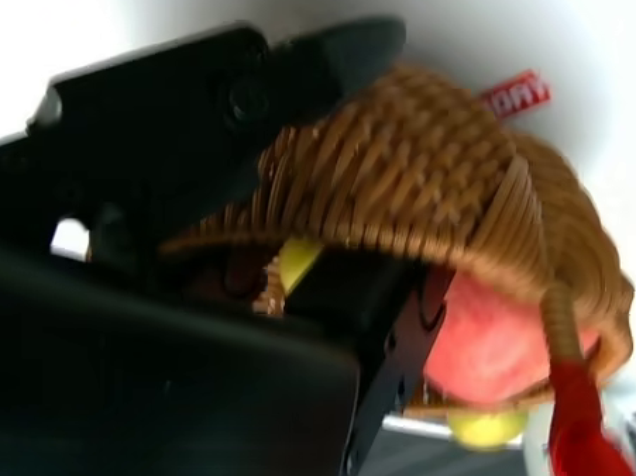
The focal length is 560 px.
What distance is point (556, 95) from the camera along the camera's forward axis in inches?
9.39

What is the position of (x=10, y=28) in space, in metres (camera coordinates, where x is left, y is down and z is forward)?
(0.117, -0.080, 0.215)

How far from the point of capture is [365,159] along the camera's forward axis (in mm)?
124

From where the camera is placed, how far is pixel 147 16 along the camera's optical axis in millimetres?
209

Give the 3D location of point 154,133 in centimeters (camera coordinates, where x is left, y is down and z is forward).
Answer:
(2.3, -1.5, 7.9)

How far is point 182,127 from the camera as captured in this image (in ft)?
0.265

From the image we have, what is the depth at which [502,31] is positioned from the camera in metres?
0.211

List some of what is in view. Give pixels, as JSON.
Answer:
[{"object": "apple", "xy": [514, 335]}, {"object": "basket", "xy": [429, 175]}]

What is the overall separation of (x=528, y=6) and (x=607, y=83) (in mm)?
60

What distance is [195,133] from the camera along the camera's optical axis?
0.268 ft

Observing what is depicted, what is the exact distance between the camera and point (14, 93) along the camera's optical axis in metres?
0.243

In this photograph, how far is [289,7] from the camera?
0.673 ft

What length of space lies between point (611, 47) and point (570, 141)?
58 millimetres
